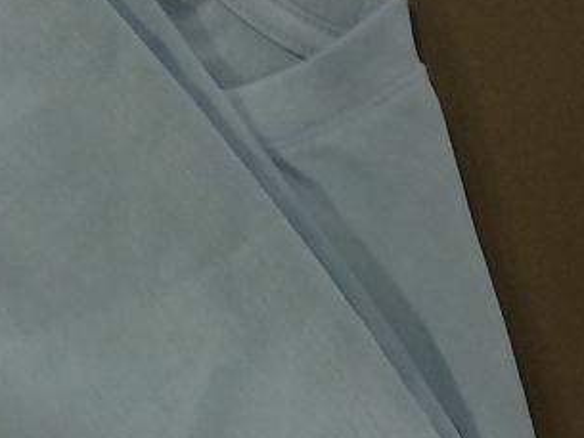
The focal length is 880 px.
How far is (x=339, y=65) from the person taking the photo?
224 millimetres

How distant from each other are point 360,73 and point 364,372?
7.5cm

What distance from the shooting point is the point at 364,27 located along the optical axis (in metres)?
0.22

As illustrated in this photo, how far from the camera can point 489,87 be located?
0.21 m

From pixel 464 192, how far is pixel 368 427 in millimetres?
63

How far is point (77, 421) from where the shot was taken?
0.25m

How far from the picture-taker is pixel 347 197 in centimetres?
22.5

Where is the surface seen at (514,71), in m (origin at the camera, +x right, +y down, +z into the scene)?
(0.053, -0.035, 0.212)

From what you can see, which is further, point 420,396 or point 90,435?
point 90,435

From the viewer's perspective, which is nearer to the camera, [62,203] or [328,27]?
[328,27]

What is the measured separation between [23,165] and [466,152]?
123 mm

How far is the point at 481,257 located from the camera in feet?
0.71

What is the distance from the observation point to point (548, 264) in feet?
0.70

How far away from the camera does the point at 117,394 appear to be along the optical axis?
0.803 feet

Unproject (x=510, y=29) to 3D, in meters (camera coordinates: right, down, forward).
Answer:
(0.052, -0.046, 0.211)

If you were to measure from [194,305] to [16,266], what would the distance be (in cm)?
5.5

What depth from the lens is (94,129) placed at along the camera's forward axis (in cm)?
24.2

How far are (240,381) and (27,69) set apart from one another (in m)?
0.10

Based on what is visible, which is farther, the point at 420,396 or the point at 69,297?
the point at 69,297

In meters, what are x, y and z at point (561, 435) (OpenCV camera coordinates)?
(0.063, 0.050, 0.215)

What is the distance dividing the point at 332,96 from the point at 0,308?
113 millimetres
